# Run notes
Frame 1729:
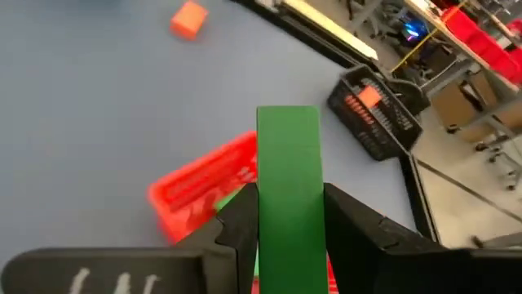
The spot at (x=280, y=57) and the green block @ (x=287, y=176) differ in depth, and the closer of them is the green block @ (x=287, y=176).
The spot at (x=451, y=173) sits 248 cm from the camera.
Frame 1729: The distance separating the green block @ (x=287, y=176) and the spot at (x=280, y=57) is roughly 37 cm.
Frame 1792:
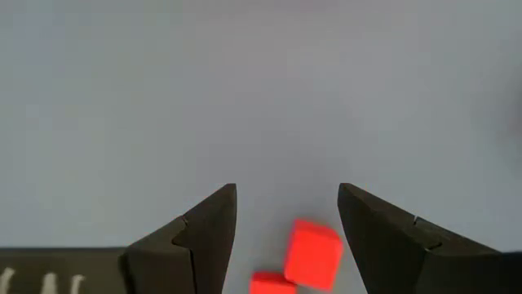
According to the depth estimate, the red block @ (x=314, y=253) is 16 cm from the camera.
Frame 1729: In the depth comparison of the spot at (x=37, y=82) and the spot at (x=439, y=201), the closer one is the spot at (x=37, y=82).
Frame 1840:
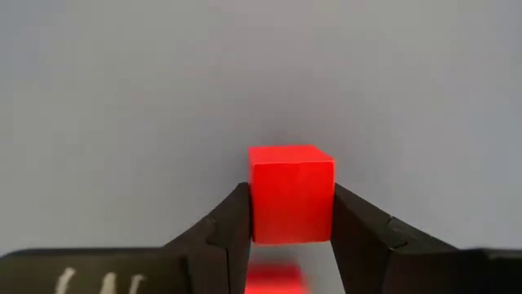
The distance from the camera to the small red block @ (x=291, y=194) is 9 cm.
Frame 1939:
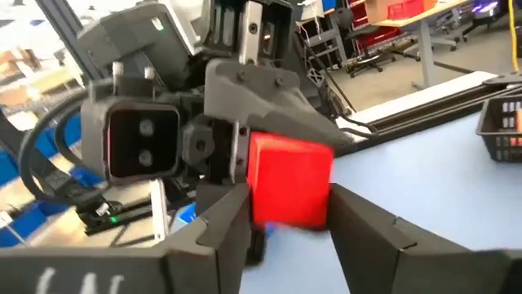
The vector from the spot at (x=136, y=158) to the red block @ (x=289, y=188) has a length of 10 cm.
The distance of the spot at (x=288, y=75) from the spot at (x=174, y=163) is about 9 cm.
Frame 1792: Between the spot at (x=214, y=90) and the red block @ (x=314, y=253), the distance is 13 cm.
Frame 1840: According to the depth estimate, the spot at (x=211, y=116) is 12 cm from the camera.
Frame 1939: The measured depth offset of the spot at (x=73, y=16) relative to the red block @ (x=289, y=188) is 35 cm.
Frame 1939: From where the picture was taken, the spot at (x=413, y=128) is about 49 cm away.
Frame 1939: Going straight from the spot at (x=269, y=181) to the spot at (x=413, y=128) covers 49 cm.
